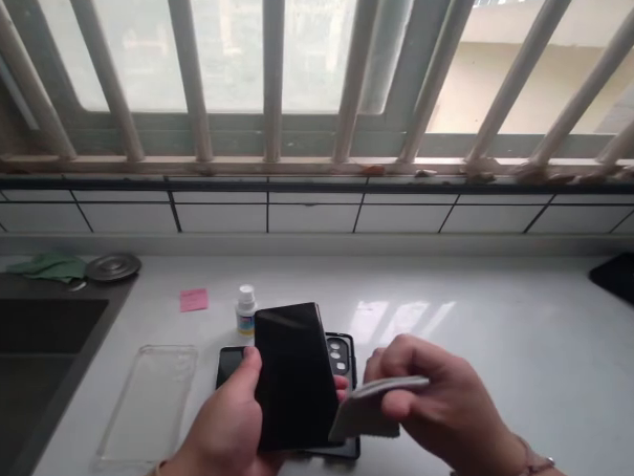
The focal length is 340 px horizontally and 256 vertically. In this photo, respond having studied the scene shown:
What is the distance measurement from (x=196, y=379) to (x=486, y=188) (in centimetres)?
54.1

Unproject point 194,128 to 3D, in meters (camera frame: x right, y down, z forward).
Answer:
(-0.167, -0.199, 0.434)

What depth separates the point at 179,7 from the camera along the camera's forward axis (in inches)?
13.46

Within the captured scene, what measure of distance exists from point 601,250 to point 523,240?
5.79 inches

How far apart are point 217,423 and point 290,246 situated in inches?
14.34

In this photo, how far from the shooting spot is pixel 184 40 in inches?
14.22

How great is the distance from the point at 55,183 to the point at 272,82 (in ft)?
1.210

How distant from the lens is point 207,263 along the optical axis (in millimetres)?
572

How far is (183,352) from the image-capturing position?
406 mm

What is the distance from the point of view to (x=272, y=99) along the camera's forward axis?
42.1 cm

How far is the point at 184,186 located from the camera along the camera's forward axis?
0.486 metres

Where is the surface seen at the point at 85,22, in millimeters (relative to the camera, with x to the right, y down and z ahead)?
(-254, -316, 332)

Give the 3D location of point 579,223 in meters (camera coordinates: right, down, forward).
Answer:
(0.452, -0.034, 0.657)

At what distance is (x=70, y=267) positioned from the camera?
496 mm

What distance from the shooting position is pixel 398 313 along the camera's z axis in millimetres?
528

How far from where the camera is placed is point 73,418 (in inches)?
12.62

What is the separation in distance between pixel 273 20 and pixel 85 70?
6638mm
